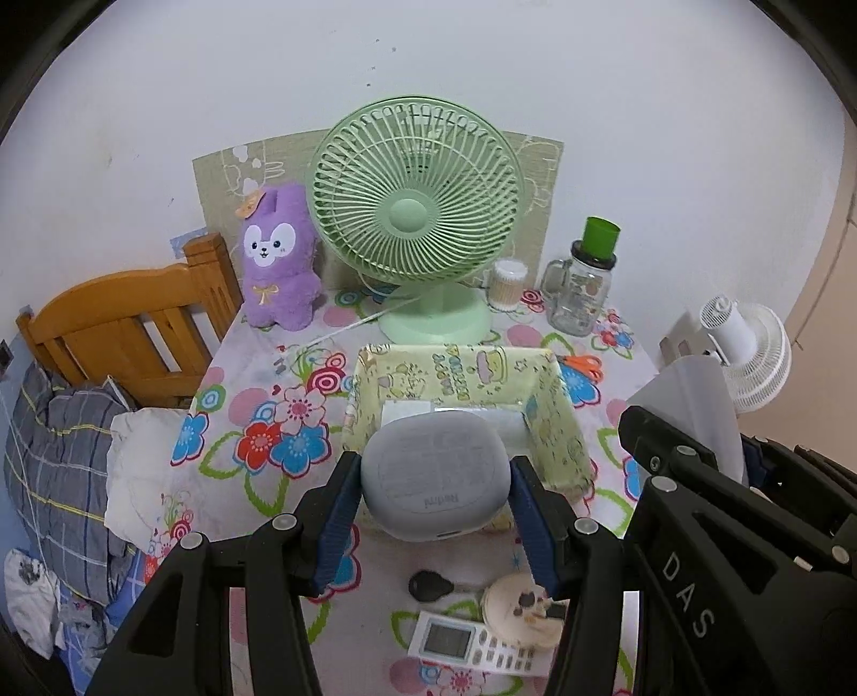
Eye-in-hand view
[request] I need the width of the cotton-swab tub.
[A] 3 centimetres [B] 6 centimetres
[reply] B
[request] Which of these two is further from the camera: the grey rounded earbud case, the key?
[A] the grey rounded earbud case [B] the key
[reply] B
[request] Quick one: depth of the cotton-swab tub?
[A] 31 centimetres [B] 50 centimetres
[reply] B
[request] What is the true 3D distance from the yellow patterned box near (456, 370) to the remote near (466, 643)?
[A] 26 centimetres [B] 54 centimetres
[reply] A
